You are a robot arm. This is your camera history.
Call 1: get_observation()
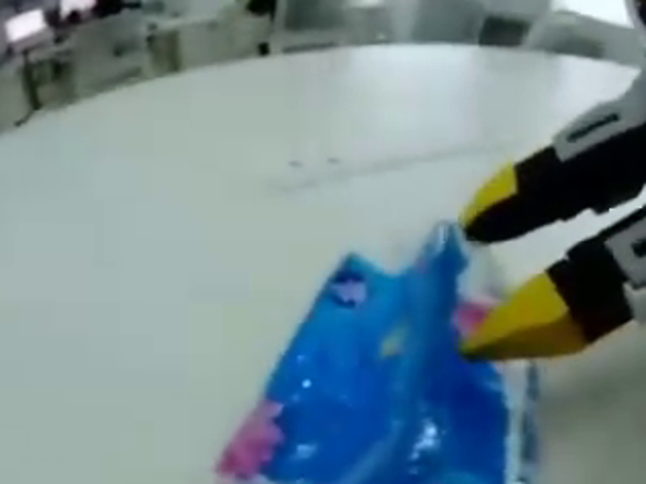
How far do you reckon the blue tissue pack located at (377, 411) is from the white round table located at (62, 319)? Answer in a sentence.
The real-world distance between the blue tissue pack located at (377, 411) and the white round table located at (62, 319) is approximately 192mm.
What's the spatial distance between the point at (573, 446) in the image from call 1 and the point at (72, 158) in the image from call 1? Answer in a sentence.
The distance from the point at (573, 446) in the image from call 1 to the point at (72, 158) in the image from call 1 is 536mm.
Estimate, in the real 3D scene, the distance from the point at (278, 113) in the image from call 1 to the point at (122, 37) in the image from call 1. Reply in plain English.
Straight-line distance, the point at (278, 113) in the image from call 1 to the point at (122, 37) in the image from call 1: 2541mm.
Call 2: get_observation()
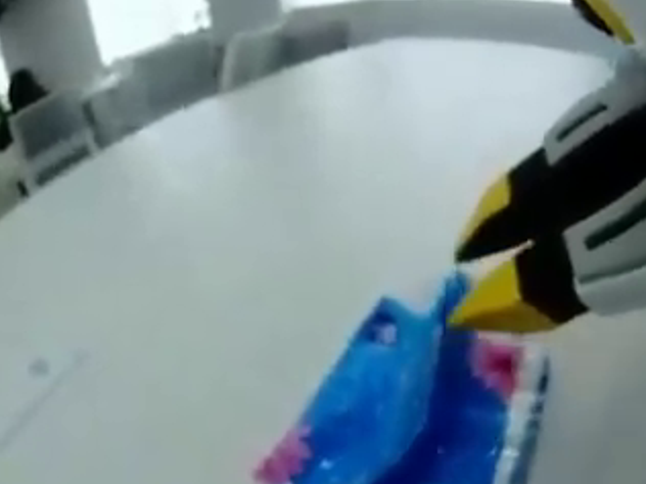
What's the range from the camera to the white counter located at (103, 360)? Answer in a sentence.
The white counter located at (103, 360) lies at roughly 272mm from the camera.
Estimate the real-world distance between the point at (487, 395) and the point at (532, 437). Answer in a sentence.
The point at (487, 395) and the point at (532, 437) are 32mm apart.
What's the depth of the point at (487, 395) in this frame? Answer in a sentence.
The point at (487, 395) has a depth from the camera of 192mm.
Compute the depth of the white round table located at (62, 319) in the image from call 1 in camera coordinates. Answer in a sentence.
The white round table located at (62, 319) in the image from call 1 appears at a camera distance of 217mm.
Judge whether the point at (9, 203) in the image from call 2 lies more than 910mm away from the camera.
yes
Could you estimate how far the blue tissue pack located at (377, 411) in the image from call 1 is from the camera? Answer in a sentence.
From where the picture was taken, the blue tissue pack located at (377, 411) in the image from call 1 is about 127mm away.
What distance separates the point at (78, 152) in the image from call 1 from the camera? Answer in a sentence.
Looking through the camera, the point at (78, 152) in the image from call 1 is about 460mm away.
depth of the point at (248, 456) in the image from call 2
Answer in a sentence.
From where the picture was taken, the point at (248, 456) in the image from call 2 is about 192mm away.
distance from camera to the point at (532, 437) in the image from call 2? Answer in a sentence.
The distance from the camera to the point at (532, 437) in the image from call 2 comes out to 170mm.
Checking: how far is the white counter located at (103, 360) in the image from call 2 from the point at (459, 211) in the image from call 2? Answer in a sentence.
Taking depth into account, the white counter located at (103, 360) in the image from call 2 and the point at (459, 211) in the image from call 2 are 302mm apart.
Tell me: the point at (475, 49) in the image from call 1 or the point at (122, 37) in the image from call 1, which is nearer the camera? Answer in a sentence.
Between the point at (122, 37) in the image from call 1 and the point at (475, 49) in the image from call 1, the nearer to the camera turns out to be the point at (475, 49) in the image from call 1.
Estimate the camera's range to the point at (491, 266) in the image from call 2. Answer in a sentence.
The depth of the point at (491, 266) in the image from call 2 is 286mm.
